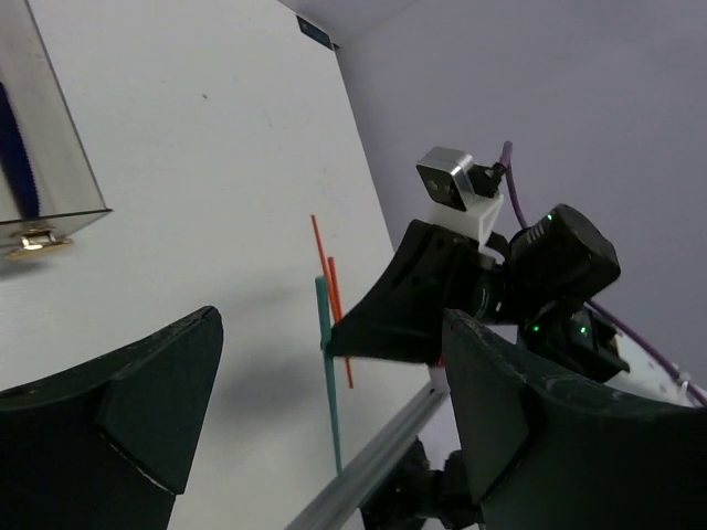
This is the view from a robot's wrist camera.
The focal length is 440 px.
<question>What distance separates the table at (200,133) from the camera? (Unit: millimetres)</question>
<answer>Roughly 481 mm from the viewpoint.</answer>
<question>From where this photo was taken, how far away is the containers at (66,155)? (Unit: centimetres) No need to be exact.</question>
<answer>Estimated at 31 cm.</answer>
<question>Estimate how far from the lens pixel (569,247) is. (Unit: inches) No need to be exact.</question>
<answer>The depth is 12 in.</answer>
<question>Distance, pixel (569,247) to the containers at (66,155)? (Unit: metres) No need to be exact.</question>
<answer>roughly 0.37 m</answer>
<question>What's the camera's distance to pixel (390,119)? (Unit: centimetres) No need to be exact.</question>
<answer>About 87 cm.</answer>
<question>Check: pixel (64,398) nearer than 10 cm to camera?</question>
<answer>Yes.</answer>
